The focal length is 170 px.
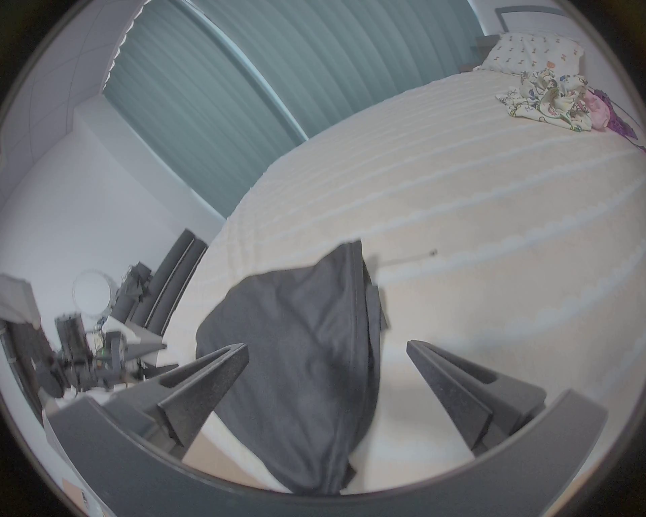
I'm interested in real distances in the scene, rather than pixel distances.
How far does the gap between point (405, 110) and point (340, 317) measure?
735mm

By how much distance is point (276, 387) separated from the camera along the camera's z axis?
5.92 inches

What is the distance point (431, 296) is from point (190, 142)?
7.646 feet

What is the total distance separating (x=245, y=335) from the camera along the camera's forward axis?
0.213m

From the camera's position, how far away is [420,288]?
15.1 cm

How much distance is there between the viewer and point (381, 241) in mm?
211

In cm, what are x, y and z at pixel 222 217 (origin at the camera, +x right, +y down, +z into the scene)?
(-137.8, -56.7, 217.3)

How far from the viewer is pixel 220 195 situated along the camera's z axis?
6.252ft

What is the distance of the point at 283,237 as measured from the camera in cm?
36.2

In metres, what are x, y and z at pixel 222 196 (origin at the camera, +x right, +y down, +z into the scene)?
(-1.243, -0.783, 1.918)

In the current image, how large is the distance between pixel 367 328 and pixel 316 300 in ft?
0.206

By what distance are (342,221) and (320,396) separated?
0.239 metres

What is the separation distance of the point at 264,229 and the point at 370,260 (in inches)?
13.29

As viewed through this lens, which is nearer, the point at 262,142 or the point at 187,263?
the point at 262,142

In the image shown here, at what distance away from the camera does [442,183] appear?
0.674ft

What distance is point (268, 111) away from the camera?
1.175m

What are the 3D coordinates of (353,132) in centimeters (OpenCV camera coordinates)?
(12.6, -51.6, 60.9)

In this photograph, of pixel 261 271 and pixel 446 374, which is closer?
pixel 446 374

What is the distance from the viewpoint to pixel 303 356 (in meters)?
0.155

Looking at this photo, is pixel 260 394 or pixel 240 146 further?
pixel 240 146

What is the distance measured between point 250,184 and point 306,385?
2071 mm

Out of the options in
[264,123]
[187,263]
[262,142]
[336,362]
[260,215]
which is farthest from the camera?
[187,263]

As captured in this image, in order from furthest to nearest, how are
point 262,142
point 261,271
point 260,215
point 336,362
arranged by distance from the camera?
point 262,142 → point 260,215 → point 261,271 → point 336,362
